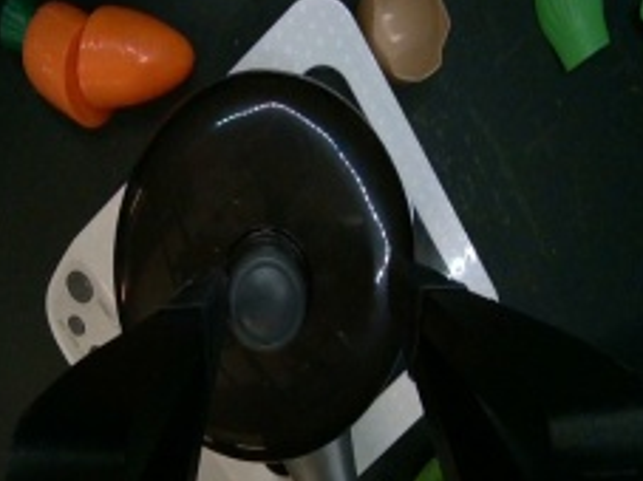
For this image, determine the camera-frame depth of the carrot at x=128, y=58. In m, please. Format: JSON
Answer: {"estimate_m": 0.209}
